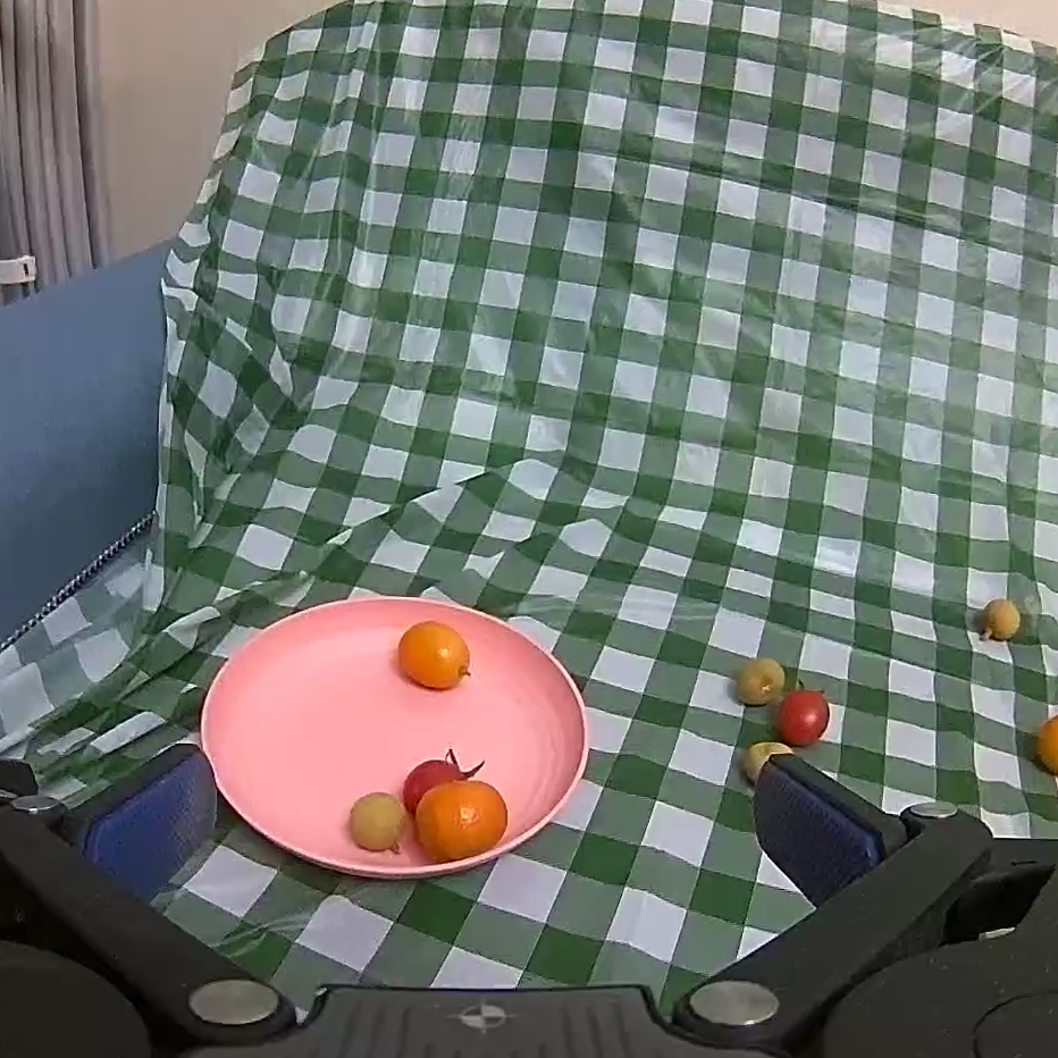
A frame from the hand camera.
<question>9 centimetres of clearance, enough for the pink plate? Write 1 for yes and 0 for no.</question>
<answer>0</answer>
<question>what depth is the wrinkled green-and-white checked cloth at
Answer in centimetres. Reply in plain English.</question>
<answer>Depth: 67.1 centimetres.</answer>
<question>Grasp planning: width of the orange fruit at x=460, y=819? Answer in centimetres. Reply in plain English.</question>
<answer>Just about 4.1 centimetres.</answer>
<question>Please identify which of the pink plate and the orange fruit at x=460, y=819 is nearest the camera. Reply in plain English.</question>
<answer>The orange fruit, I think.</answer>
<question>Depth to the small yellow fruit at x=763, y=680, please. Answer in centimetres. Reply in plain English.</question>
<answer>I'd say 47.8 centimetres.</answer>
